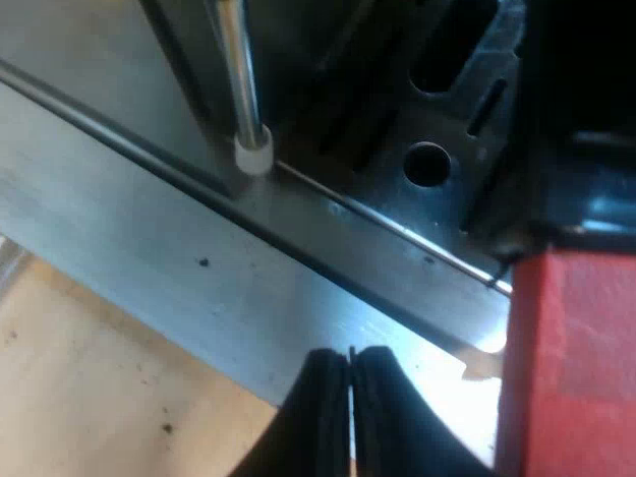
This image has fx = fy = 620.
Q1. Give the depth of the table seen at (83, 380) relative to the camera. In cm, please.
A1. I'd say 27.3 centimeters.

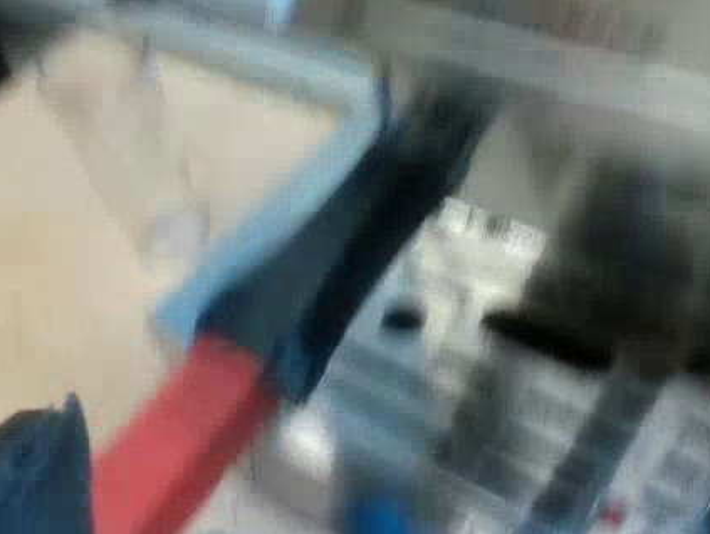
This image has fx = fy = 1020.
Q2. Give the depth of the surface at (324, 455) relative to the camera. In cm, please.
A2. I'd say 40.5 centimeters.

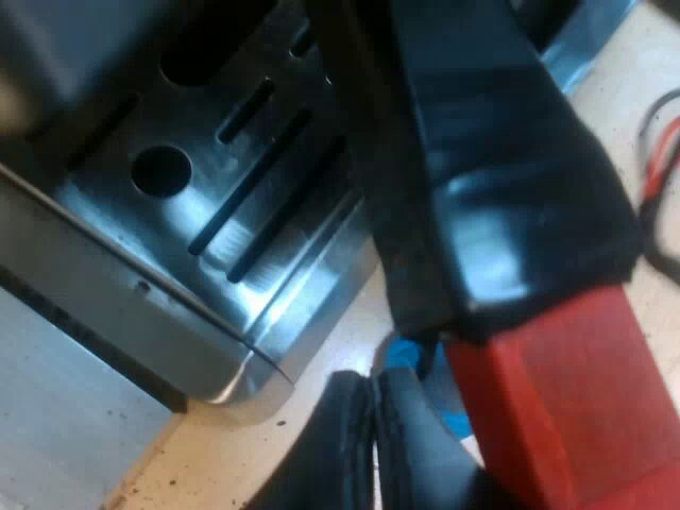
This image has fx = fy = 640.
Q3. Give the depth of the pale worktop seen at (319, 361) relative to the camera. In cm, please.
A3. I'd say 26.0 centimeters.

